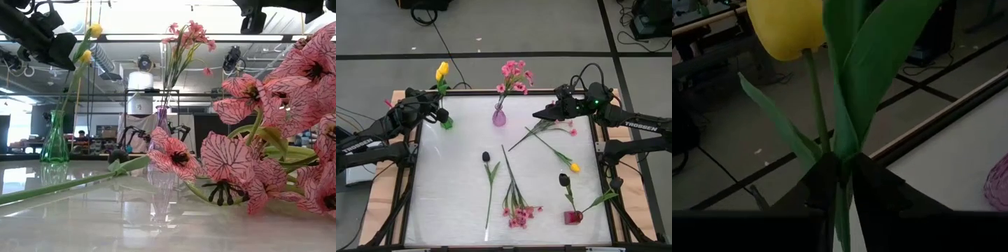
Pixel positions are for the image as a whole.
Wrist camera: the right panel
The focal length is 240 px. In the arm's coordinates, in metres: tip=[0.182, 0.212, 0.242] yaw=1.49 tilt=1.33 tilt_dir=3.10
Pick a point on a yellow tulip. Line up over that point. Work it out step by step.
Yellow tulip: at (785, 22)
Going straight down, the gripper lands at: (845, 164)
Offset right in the picture ≈ -0.019 m
Offset up in the picture ≈ 0.037 m
Picture right, in the arm's axes = (cos(yaw), sin(yaw)) = (cos(1.49), sin(1.49)) = (0.081, 0.997)
Picture up, in the arm's axes = (-sin(yaw), cos(yaw)) = (-0.997, 0.081)
Move = offset right × picture right + offset up × picture up = -0.019 × (0.081, 0.997) + 0.037 × (-0.997, 0.081) = (-0.038, -0.016) m
Target = tip + move = (0.182, 0.212) + (-0.038, -0.016) = (0.144, 0.196) m
Length of the move = √((-0.038)² + (-0.016)²) = 0.041 m
Lined up before the move (within 0.02 m)? 0.041 ≥ 0.02, so no
